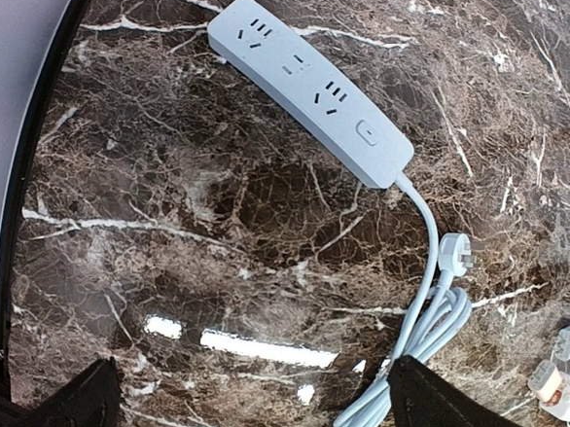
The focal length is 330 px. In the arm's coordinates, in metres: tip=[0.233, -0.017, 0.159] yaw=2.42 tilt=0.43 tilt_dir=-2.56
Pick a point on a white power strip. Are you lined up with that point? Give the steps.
White power strip: pixel (253, 40)
Going straight down, the gripper lands at: (232, 277)
Error right in the image ≈ 0.017 m
Error up in the image ≈ 0.168 m
Image right, in the arm's axes = (cos(yaw), sin(yaw)) = (cos(2.42), sin(2.42)) = (-0.751, 0.661)
Image up, in the arm's axes = (-sin(yaw), cos(yaw)) = (-0.661, -0.751)
Move = error right × image right + error up × image up = 0.017 × (-0.751, 0.661) + 0.168 × (-0.661, -0.751) = (-0.124, -0.115) m
Goal = tip + move = (0.233, -0.017) + (-0.124, -0.115) = (0.109, -0.132) m
Distance to move = √((-0.124)² + (-0.115)²) = 0.169 m
Lined up (within 0.02 m)? 0.169 ≥ 0.02, so no
